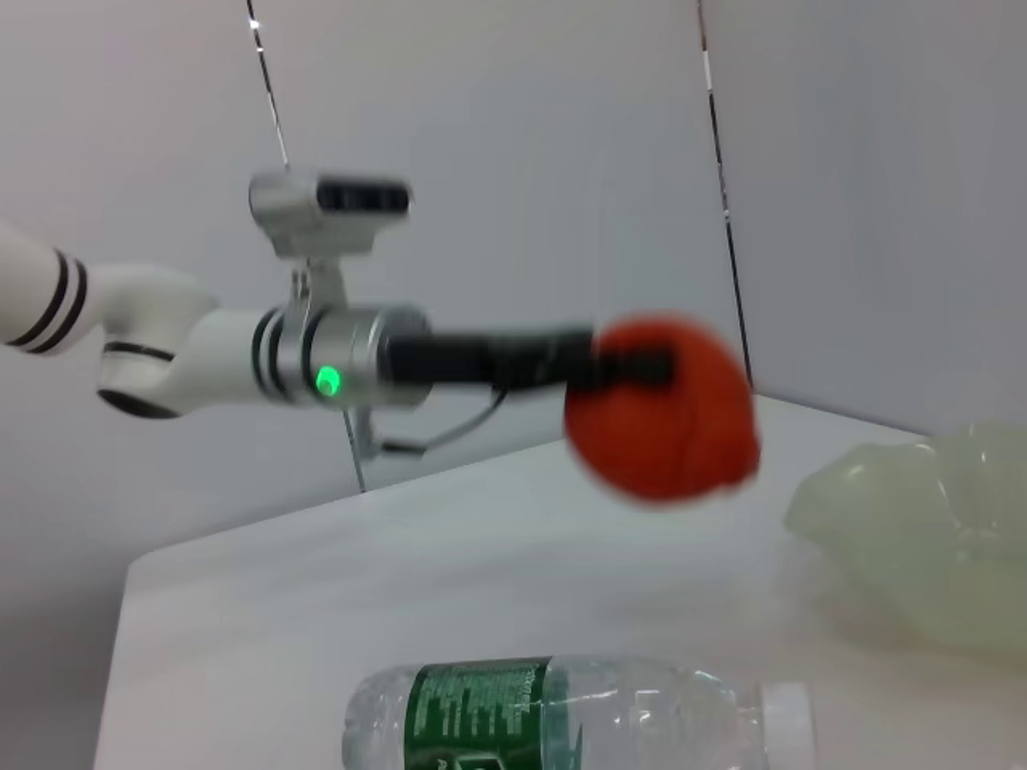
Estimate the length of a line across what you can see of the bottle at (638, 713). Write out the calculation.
Real span ≈ 17.5 cm
Edge pixels: (347, 713), (809, 713)
Apparent span = 809 − 347 = 462 px
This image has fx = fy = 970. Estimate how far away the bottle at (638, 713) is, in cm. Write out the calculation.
Depth = focal length × real span / apparent span = 970 × 17.5 / 462 = 36.7 cm
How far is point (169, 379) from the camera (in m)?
0.540
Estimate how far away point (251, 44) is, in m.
0.809
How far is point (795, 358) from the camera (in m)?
0.920
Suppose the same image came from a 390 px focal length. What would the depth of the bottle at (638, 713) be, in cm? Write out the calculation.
Depth = focal length × real span / apparent span = 390 × 17.5 / 462 = 14.8 cm
